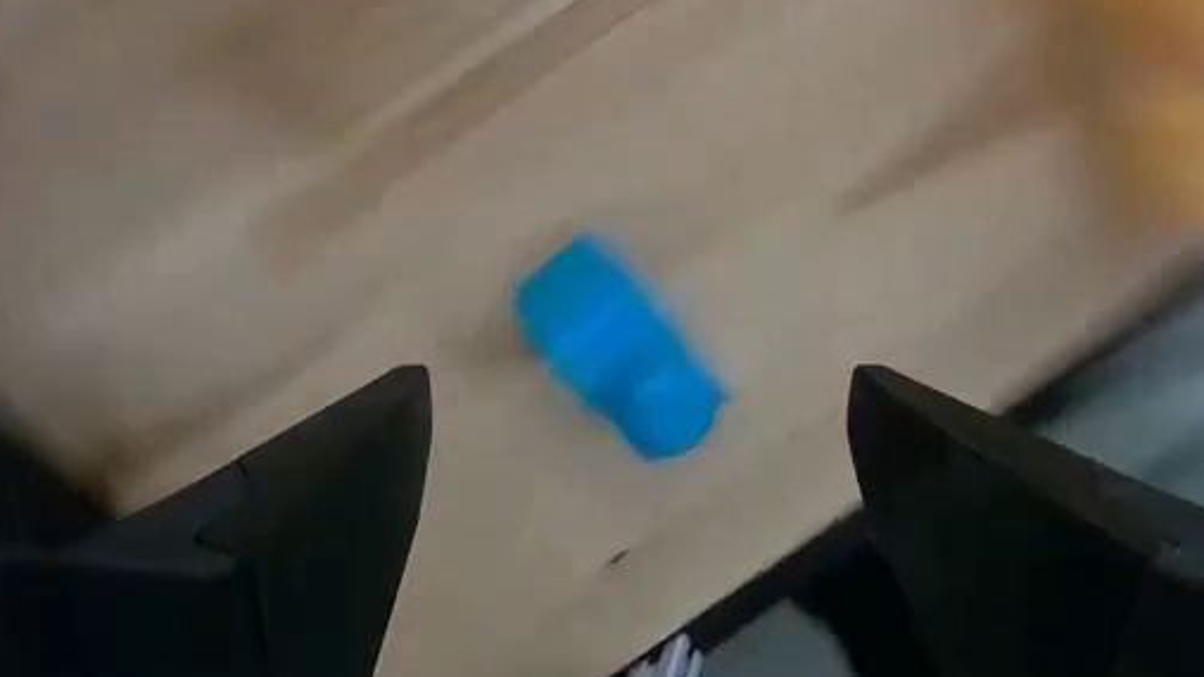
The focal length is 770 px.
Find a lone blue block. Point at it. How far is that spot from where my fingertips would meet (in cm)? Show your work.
Where the fingertips would meet: at (648, 404), depth: about 11.0 cm
Lone blue block: at (620, 350), depth: about 21.0 cm
Ahead = object depth - fingertip depth = 21.0 - 11.0 = 10.0 cm
Right of the fingertips: about 0.2 cm
Down from the fingertips: about 0.3 cm
Distance = sqrt(ahead^2 + right^2 + down^2) = sqrt(10.0^2 + 0.2^2 + 0.3^2) = 10.0 cm
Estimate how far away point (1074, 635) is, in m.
0.07
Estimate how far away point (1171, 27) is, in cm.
26.4
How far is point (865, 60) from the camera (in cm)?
25.0
